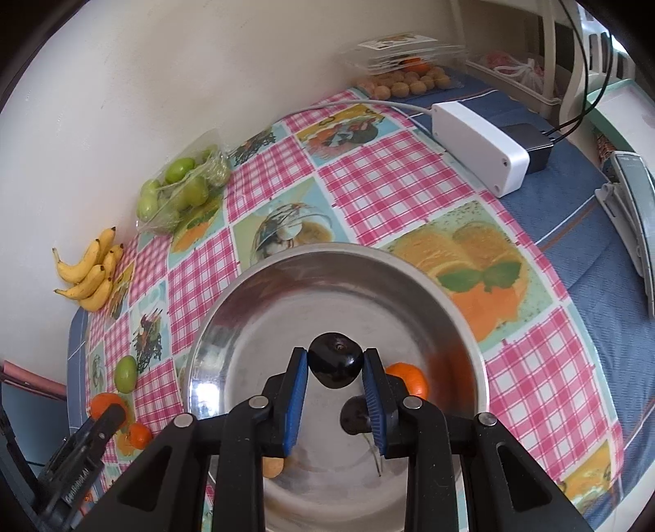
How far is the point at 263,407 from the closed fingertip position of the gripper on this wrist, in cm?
5.9

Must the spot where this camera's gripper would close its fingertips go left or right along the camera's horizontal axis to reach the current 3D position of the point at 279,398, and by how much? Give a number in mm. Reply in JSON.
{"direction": "left", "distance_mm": 20}

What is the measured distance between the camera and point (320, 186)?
10.15 inches

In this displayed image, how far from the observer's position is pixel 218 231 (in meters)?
0.291

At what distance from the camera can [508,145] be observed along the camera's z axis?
0.484 feet

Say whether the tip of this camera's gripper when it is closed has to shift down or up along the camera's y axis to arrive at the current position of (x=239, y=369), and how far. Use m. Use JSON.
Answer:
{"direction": "down", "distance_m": 0.038}

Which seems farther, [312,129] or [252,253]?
[312,129]

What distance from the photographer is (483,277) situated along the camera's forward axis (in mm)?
168

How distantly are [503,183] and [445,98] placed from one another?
206mm

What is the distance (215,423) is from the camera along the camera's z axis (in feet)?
0.233

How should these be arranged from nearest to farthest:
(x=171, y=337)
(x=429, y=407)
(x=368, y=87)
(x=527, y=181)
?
1. (x=429, y=407)
2. (x=527, y=181)
3. (x=171, y=337)
4. (x=368, y=87)

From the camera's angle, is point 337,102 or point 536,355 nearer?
point 536,355

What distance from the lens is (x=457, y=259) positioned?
0.181 meters

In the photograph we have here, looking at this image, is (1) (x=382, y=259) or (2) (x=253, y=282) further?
(2) (x=253, y=282)

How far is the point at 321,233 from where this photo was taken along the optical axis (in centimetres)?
23.5

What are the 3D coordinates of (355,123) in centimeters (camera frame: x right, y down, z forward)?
(3.1, -22.3, 28.6)

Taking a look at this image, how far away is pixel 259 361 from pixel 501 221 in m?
0.245

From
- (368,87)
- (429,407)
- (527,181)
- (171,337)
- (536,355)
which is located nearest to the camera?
(429,407)

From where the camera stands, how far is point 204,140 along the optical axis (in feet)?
1.099

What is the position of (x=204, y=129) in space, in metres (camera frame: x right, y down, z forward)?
(-0.220, -0.273, 0.327)

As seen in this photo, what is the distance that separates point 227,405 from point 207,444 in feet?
0.519

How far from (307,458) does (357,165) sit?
0.936ft

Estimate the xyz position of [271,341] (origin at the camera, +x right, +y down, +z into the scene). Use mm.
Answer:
(-53, 46, 210)

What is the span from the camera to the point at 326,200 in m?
0.247

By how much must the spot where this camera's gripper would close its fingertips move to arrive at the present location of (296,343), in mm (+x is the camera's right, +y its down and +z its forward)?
(-30, 9, 73)

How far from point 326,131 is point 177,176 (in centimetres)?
23.6

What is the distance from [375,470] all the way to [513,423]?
0.104 meters
